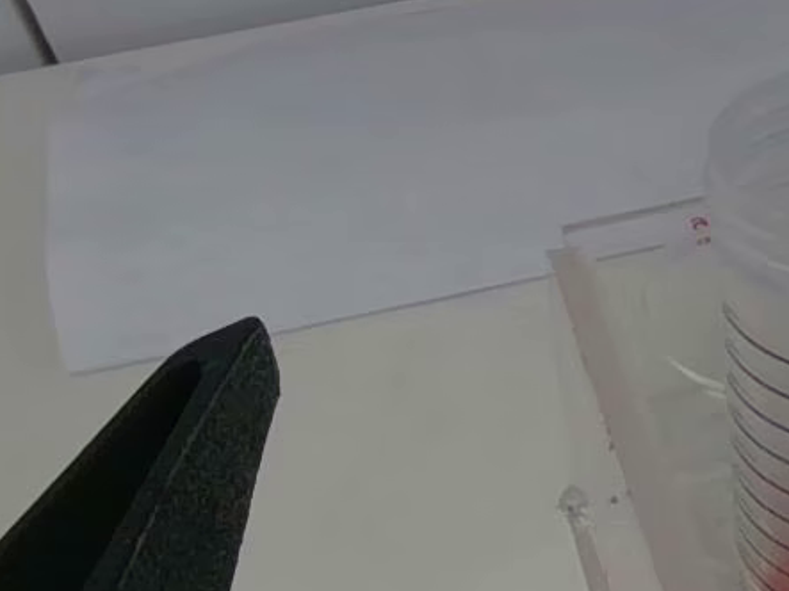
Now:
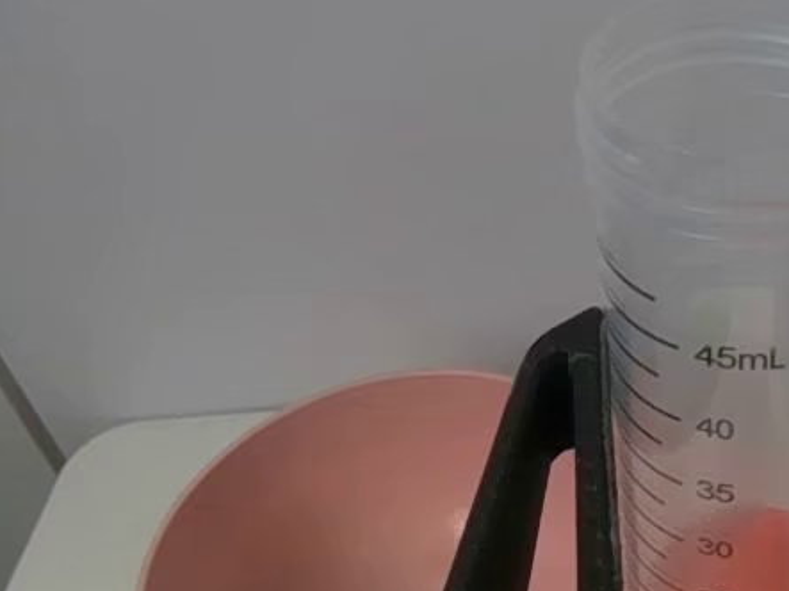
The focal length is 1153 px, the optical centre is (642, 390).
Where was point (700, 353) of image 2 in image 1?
moved
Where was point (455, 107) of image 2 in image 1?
out of view
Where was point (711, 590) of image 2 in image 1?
moved
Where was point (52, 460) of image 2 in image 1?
out of view
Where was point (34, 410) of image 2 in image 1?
out of view
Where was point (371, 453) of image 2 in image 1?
out of view
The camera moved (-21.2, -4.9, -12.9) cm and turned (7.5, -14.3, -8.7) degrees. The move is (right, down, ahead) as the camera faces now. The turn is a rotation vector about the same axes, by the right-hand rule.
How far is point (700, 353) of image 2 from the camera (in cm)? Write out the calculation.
In image 1: it moved, so can't triangulate
Estimated depth ≈ 10.7 cm
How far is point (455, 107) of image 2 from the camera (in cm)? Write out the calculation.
In image 1: out of view, so can't triangulate
Estimated depth ≈ 39.1 cm
